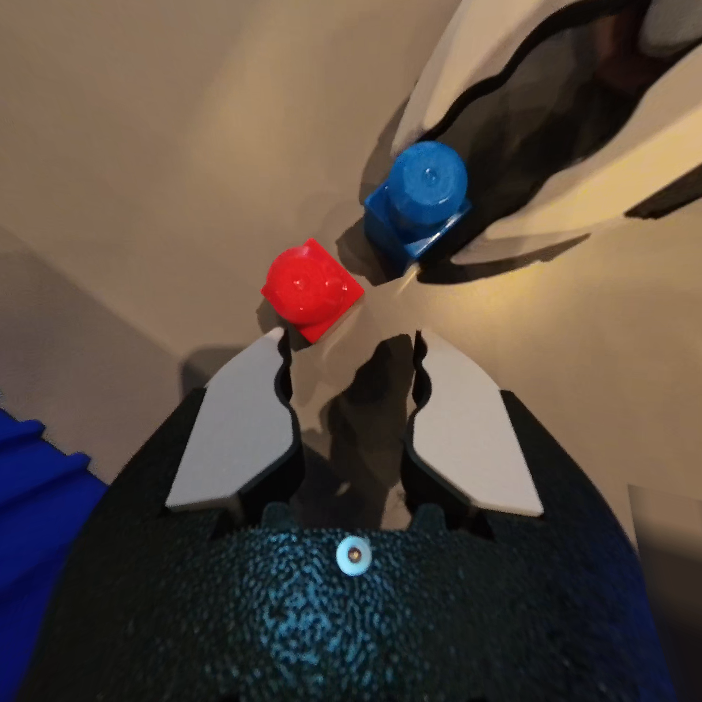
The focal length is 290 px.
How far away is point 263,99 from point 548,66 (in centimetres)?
14.3

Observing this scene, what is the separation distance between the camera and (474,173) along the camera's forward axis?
0.150m

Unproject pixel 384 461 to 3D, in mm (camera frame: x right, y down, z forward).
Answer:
(18, 61, 162)

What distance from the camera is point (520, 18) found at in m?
0.083

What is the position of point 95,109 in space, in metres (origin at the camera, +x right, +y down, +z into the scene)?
(-0.135, -0.128, 0.155)

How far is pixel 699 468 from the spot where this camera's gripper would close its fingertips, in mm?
196

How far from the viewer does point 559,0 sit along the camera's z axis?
7.9cm

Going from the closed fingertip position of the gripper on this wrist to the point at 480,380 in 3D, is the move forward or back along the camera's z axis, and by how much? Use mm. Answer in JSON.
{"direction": "back", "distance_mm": 48}

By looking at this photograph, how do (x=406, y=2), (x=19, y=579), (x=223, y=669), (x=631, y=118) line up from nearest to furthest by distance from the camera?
1. (x=223, y=669)
2. (x=631, y=118)
3. (x=19, y=579)
4. (x=406, y=2)

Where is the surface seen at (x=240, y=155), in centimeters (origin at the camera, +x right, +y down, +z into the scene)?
(-5.8, -10.2, 15.4)

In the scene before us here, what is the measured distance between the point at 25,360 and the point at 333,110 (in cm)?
21.8

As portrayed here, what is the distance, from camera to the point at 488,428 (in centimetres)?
7.9

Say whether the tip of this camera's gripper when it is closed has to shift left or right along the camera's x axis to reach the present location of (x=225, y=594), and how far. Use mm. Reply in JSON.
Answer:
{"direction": "left", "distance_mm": 19}

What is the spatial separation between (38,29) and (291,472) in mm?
260

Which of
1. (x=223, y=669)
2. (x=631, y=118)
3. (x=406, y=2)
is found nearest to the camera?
(x=223, y=669)

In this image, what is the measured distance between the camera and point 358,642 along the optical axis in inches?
1.61

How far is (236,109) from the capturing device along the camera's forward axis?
15.3cm

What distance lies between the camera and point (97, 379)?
165 millimetres

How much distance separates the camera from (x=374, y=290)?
15.6 centimetres

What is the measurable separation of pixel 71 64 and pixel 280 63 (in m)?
0.111

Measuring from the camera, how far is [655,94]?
8.1 centimetres

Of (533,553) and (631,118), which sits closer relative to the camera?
(533,553)

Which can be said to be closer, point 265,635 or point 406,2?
point 265,635

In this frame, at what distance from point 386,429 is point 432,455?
0.091m

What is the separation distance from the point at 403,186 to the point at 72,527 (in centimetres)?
20.3

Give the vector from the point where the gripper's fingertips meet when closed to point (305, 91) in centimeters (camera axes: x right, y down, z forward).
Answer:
(-2.3, -12.4, 0.7)

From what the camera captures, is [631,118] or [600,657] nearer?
[600,657]
